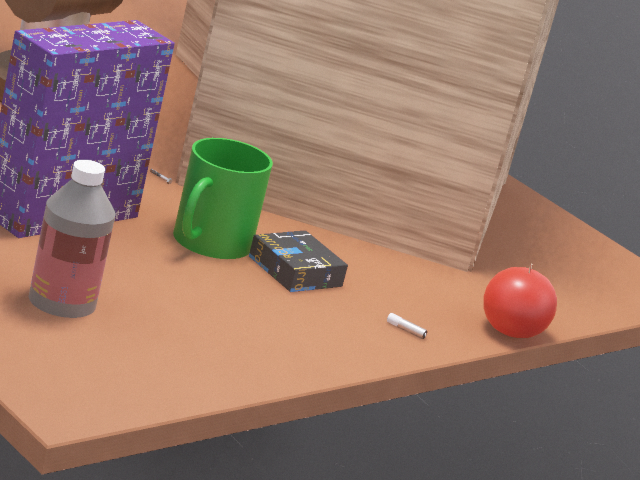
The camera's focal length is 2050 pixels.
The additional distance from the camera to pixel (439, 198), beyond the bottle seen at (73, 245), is 1.1 feet.
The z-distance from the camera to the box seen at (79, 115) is 6.9 feet.
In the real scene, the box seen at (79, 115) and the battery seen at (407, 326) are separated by 1.3 feet, point to point.
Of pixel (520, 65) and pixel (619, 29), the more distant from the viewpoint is pixel (619, 29).
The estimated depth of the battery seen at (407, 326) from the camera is 7.0 feet.
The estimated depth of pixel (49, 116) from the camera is 6.8 feet.
